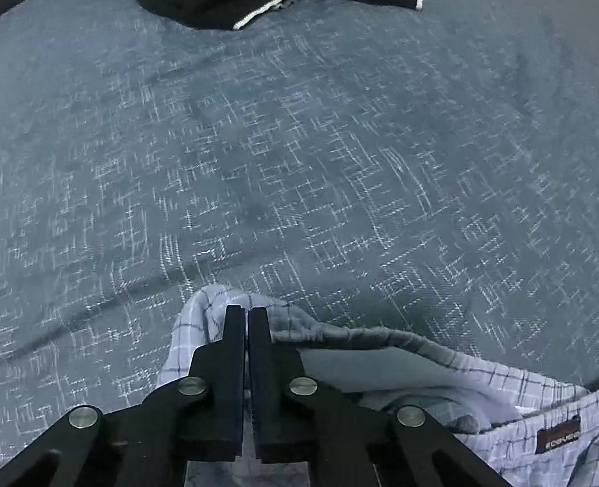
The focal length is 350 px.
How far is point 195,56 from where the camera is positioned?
0.868 feet

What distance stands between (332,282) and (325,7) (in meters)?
0.29

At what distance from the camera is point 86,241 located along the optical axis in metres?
0.18

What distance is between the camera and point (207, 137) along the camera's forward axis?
0.22m

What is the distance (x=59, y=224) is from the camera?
186mm

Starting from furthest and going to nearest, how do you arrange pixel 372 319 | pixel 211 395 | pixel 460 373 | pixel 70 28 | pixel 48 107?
pixel 70 28
pixel 48 107
pixel 372 319
pixel 460 373
pixel 211 395

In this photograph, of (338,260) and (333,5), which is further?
(333,5)

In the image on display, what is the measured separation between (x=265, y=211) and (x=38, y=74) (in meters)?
0.31

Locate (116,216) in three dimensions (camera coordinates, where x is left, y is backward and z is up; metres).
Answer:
(0.109, -0.190, 0.016)

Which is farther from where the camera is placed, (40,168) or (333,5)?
(333,5)

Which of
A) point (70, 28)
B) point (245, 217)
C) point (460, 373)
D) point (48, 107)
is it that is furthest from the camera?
point (70, 28)

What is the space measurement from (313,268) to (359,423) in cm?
11.4

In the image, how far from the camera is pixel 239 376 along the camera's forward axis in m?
0.09

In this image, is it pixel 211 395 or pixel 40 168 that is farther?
pixel 40 168

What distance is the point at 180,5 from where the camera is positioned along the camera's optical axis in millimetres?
292

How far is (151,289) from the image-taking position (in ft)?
0.56

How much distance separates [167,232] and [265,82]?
14.0 cm

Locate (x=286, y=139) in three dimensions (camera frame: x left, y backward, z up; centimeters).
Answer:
(0.7, -21.9, 6.6)

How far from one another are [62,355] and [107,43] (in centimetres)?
31.0

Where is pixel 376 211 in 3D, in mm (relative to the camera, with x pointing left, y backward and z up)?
(-44, -195, 18)

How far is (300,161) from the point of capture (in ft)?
0.69

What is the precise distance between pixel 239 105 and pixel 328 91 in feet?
0.22

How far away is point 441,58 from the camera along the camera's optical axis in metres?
0.27
